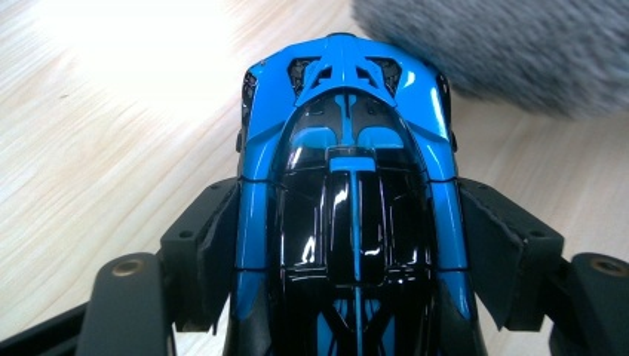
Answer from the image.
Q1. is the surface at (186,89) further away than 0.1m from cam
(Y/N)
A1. Y

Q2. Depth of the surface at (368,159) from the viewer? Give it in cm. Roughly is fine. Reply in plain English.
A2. The z-distance from the camera to the surface at (368,159) is 8cm.

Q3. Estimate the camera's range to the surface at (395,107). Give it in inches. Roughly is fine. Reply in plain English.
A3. The distance from the camera to the surface at (395,107) is 4in.

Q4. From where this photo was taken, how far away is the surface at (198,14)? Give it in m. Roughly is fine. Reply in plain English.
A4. From the viewpoint of this photo, the surface at (198,14) is 0.23m away.

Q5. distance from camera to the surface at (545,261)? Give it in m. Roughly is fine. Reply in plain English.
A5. Seen from the camera, the surface at (545,261) lies at a depth of 0.06m.

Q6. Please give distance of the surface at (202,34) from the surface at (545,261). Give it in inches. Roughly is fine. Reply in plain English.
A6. Straight-line distance, the surface at (202,34) to the surface at (545,261): 9in.

